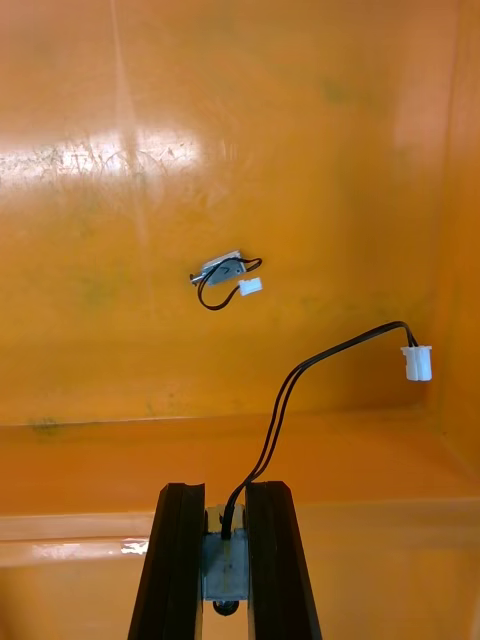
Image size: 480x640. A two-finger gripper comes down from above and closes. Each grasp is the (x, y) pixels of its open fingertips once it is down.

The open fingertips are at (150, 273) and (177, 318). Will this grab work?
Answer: No

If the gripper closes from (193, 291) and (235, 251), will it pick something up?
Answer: No

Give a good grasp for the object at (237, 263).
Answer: [[202, 241], [230, 298]]

